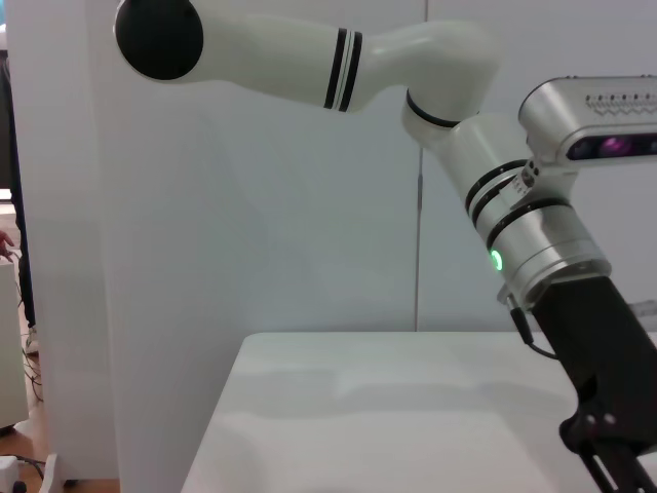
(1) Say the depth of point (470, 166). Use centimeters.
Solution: Approximately 45.7 cm.
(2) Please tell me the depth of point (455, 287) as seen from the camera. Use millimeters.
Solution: Looks like 783 mm.
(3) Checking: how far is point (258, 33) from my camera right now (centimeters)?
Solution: Depth: 42.1 cm.
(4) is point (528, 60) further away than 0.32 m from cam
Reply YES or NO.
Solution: YES.
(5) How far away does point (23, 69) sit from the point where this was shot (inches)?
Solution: Around 50.8 in.
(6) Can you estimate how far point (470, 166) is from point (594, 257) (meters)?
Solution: Best guess: 0.111 m.
